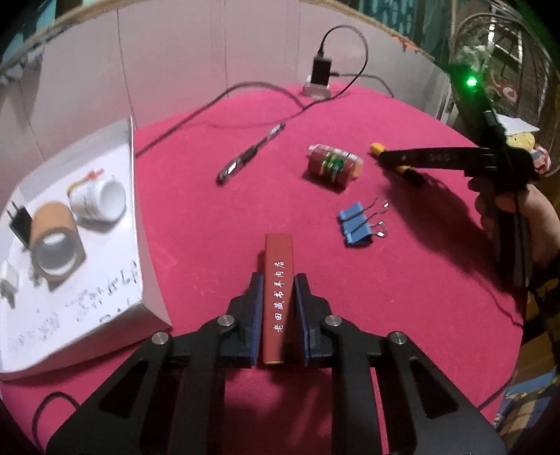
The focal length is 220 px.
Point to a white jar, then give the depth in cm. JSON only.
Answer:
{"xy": [98, 201], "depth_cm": 13.1}

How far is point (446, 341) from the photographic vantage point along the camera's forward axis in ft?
0.339

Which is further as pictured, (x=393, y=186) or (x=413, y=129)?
(x=413, y=129)

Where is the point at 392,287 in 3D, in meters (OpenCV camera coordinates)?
(0.082, 0.041, 0.134)

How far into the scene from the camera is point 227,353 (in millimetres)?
67

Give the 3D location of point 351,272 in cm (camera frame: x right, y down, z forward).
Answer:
(5.2, 3.0, 14.2)

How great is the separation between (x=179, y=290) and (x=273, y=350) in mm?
73

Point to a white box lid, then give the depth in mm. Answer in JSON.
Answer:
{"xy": [109, 251], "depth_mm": 135}

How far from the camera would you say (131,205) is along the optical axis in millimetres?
170

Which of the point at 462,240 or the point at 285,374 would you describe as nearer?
the point at 285,374

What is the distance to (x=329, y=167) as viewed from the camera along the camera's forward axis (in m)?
0.187

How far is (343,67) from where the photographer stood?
0.503 meters

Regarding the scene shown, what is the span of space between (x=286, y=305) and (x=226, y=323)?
4.0 cm

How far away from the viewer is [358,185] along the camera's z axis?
0.205 meters

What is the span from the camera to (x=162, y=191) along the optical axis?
190 mm

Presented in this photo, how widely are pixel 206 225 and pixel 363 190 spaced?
5.90 inches

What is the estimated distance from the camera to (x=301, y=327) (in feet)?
0.270

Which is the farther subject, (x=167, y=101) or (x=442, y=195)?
(x=167, y=101)

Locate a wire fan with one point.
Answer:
(508,53)

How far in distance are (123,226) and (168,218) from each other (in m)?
0.044
